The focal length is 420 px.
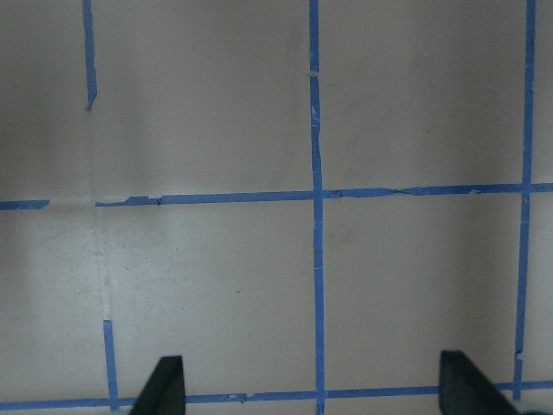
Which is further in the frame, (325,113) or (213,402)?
(213,402)

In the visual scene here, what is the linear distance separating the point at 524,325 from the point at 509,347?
3.2 centimetres

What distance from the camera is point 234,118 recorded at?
1.528ft

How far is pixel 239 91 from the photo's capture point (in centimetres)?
46.3

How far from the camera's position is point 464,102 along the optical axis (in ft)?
1.532

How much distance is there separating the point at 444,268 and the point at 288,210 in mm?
193

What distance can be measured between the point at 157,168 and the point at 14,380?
30.5 centimetres

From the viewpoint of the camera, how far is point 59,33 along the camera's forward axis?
17.88 inches

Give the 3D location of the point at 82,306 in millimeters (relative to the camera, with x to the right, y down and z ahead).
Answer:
(-223, 115, 486)

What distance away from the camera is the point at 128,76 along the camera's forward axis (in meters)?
0.460

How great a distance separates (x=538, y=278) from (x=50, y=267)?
22.17 inches

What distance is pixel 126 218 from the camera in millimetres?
476

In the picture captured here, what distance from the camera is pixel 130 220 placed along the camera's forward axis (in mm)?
476

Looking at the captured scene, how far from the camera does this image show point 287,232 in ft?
1.573

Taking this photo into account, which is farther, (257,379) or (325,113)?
(257,379)

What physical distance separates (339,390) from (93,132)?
0.409m

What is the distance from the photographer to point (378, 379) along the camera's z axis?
499 mm

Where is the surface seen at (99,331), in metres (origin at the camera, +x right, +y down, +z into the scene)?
(-0.206, 0.144, 0.489)

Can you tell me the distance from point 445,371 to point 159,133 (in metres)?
0.400

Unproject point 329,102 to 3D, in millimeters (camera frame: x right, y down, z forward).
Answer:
(58, -115, 465)
